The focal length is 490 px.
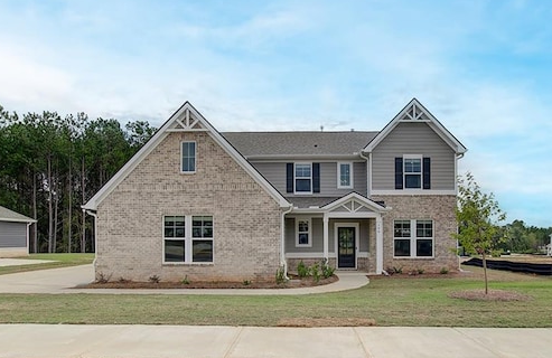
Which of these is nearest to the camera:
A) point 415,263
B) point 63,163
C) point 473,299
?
point 473,299

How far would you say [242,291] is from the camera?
634 inches

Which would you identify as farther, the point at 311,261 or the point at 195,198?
the point at 311,261

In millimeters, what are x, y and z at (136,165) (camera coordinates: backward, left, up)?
(-18952, 5286, 519)

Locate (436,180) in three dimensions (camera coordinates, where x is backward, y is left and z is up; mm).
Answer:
(-22889, -7504, -81)

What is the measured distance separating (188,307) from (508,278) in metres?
14.7

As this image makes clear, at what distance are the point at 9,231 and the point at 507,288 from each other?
134 ft

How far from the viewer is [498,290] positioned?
47.4ft

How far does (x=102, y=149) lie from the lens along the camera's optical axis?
60806 millimetres

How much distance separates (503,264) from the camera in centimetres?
2620

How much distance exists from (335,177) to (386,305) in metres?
13.1

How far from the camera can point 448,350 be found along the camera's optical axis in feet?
24.2

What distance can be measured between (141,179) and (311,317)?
10.8m

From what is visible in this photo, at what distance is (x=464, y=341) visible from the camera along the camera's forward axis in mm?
8012

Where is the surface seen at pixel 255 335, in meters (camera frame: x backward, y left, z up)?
(-8.61, 0.35, -2.75)

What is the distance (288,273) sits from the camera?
21270mm

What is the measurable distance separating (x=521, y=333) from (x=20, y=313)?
10.4 meters

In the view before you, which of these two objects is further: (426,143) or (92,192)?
(92,192)

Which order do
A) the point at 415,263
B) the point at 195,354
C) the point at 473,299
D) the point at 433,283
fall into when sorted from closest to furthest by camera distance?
the point at 195,354 → the point at 473,299 → the point at 433,283 → the point at 415,263

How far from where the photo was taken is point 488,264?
28.0 metres

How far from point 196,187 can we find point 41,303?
23.7ft

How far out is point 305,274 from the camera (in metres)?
19.1

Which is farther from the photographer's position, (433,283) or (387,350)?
(433,283)
